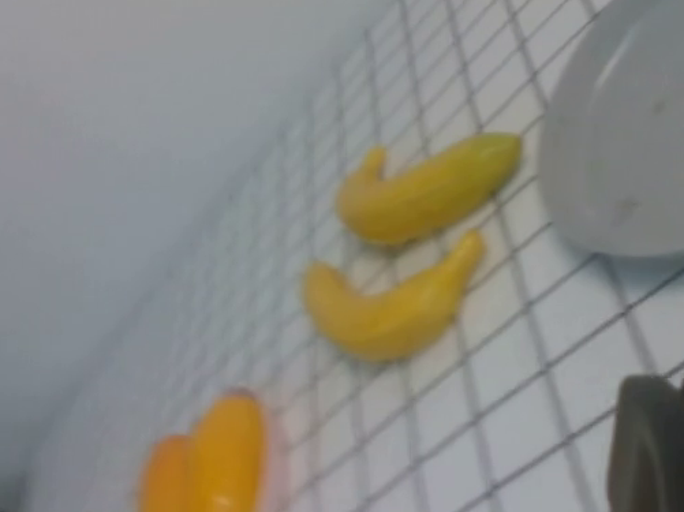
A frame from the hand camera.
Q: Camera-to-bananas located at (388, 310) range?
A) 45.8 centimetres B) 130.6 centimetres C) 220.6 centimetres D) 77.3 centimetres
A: A) 45.8 centimetres
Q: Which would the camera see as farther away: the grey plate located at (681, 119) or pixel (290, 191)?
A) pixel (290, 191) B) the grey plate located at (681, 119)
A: A) pixel (290, 191)
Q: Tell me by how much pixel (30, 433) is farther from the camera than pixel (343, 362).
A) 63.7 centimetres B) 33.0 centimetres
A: A) 63.7 centimetres
